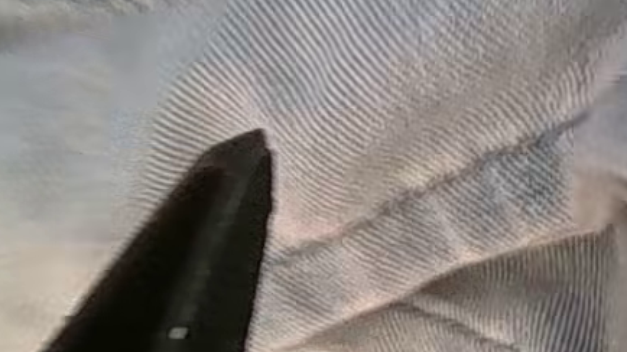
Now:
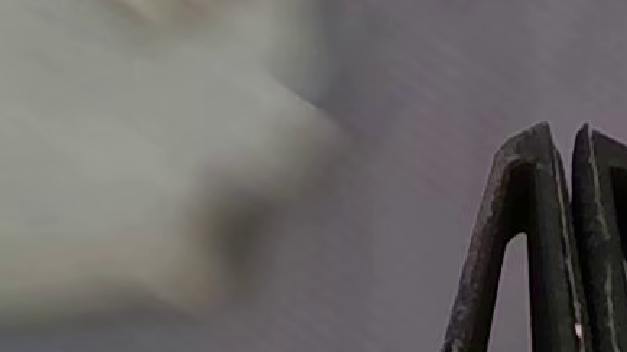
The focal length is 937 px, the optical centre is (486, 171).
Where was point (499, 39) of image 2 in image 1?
out of view
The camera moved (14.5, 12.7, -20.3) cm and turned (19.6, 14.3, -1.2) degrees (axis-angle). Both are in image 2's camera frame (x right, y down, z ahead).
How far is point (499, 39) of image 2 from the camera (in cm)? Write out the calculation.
Match in image 1: out of view, so can't triangulate
Depth by eye ~ 37.5 cm
